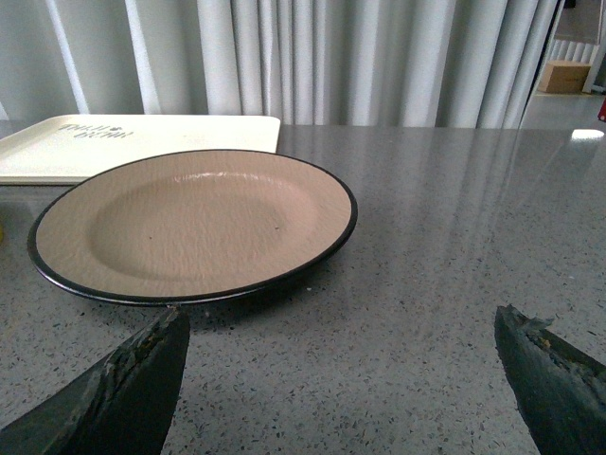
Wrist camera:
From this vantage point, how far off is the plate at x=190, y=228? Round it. 30 cm.
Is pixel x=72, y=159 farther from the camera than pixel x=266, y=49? No.
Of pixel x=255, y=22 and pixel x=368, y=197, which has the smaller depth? Pixel x=368, y=197.
